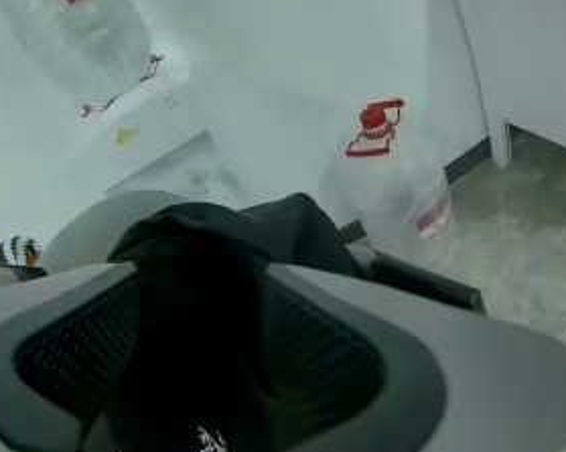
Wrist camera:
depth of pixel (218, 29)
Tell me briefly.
0.635 metres.
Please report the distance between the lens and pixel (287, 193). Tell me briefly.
0.973 metres, roughly.
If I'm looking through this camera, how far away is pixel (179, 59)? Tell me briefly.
The depth is 0.569 metres.
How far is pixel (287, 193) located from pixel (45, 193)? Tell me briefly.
Just about 0.784 metres.
